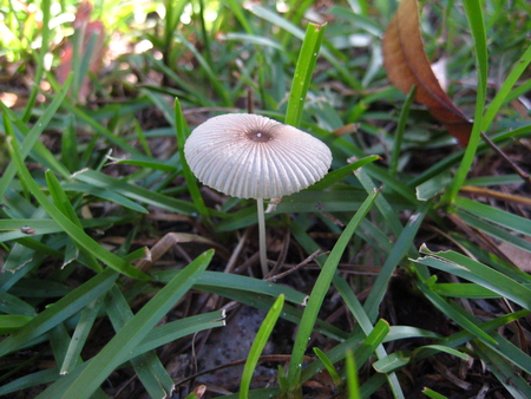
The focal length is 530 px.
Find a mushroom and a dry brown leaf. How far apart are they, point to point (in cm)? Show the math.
Mushroom: at (255, 159), depth ≈ 11.4 cm
Dry brown leaf: at (171, 243), depth ≈ 13.8 cm
Difference in the image plane ≈ 3.0 cm
Depth difference = 13.8 - 11.4 = 2.4 cm
Straight-line distance = sqrt(difference in the image plane^2 + depth difference^2) = sqrt(3.0^2 + 2.4^2) = 3.8 cm
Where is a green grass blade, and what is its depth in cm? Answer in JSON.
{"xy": [321, 290], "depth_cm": 11.4}
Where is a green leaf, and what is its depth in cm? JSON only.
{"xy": [70, 224], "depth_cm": 11.8}
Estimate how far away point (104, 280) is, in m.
0.130
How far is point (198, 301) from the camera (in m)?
0.142
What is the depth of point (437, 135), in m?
0.175
